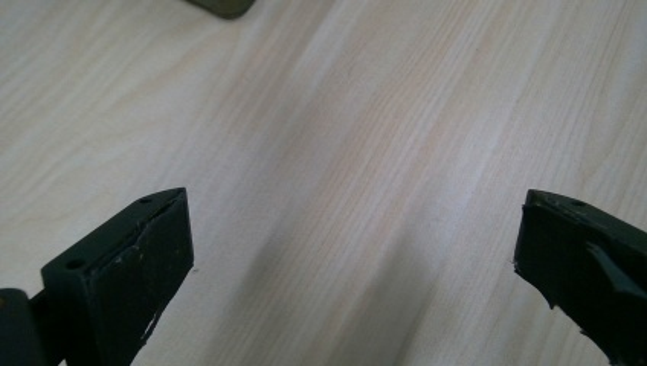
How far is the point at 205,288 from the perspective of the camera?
12.4 centimetres

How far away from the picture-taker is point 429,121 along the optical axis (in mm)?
147

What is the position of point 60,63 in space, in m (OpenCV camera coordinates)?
(-0.120, -0.055, 0.149)

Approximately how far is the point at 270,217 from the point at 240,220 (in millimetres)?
12

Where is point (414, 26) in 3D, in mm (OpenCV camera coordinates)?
(44, -77, 161)

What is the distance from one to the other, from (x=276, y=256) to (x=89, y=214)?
7.7cm

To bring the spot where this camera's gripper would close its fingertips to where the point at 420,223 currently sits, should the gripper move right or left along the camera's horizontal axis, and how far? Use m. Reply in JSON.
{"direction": "right", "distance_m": 0.029}

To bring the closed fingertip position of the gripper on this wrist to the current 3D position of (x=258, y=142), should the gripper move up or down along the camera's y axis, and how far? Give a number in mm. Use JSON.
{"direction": "up", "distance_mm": 25}

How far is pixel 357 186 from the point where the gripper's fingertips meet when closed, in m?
0.024

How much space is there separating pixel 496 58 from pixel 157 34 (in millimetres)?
162

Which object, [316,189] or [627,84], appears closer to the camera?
[316,189]

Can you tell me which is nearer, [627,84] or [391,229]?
[391,229]

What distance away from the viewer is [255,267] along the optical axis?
0.126m

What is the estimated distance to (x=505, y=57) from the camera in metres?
0.158

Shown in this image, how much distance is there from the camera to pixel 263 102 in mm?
147

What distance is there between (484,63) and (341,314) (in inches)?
5.17

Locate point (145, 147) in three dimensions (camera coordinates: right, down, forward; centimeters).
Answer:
(-7.5, -1.5, 13.9)

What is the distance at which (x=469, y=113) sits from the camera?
148 mm

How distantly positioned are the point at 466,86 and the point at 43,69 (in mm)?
192

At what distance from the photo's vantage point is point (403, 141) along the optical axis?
0.143m

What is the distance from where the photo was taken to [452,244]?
0.429 ft

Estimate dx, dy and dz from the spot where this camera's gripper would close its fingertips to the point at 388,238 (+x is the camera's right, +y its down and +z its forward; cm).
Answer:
(1.6, 1.4, 1.7)

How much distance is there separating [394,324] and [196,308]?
0.073 metres

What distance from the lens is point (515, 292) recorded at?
0.126 m
